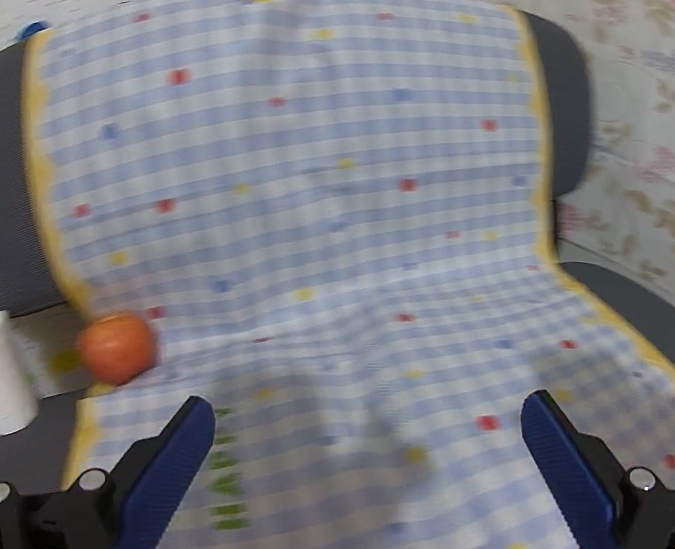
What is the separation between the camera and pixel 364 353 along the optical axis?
346 mm

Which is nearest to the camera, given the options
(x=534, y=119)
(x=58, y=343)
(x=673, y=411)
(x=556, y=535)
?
(x=556, y=535)

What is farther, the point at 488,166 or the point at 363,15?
the point at 488,166

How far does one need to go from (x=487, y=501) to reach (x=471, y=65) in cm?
43.3

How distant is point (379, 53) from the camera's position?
0.35 m

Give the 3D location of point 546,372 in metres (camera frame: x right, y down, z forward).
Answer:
(0.191, 0.089, 0.307)

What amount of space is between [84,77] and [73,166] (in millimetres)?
83

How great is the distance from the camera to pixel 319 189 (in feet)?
1.23

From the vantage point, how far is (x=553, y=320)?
373mm

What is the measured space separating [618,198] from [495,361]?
0.44 m

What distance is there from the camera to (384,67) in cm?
35.2

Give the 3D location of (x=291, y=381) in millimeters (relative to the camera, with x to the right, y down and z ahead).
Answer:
(-40, 90, 312)

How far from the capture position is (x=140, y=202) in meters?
0.31

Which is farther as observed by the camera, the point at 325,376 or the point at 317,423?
the point at 325,376

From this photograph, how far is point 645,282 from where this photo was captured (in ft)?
1.69

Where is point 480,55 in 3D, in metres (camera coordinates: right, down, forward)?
(0.162, -0.263, 0.377)

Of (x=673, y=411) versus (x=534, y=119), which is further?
(x=534, y=119)

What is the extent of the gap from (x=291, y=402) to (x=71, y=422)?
0.22 m

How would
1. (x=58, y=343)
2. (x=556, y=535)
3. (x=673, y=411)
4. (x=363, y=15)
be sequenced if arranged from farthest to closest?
(x=58, y=343), (x=363, y=15), (x=673, y=411), (x=556, y=535)

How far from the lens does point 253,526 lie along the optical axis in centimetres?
20.4

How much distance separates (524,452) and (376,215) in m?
0.28

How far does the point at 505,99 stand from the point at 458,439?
0.38 m

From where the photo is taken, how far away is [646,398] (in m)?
0.26
